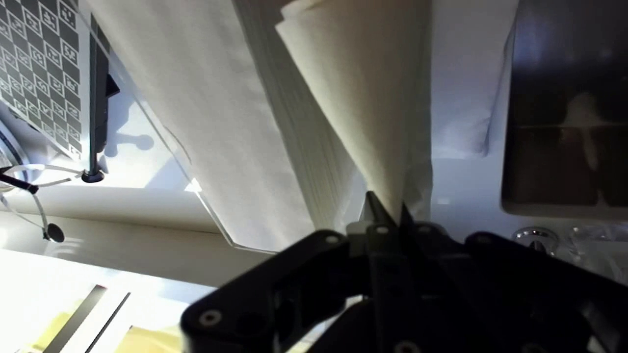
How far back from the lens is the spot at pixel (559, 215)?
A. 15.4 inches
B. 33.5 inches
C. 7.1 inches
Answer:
A.
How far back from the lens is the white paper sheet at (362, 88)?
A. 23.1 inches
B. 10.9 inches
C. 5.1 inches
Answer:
C.
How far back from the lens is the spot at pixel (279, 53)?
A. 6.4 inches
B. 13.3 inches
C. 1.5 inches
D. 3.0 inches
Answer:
A.
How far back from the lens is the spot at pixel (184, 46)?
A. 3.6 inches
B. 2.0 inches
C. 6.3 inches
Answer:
C.
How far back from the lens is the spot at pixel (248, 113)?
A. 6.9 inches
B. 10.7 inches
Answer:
A.
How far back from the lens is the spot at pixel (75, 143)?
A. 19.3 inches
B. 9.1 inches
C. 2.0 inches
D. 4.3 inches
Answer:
A.
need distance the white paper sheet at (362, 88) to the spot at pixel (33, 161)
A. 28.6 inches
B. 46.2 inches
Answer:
A.
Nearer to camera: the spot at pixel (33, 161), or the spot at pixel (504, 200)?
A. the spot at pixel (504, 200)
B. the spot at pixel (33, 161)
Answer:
A.
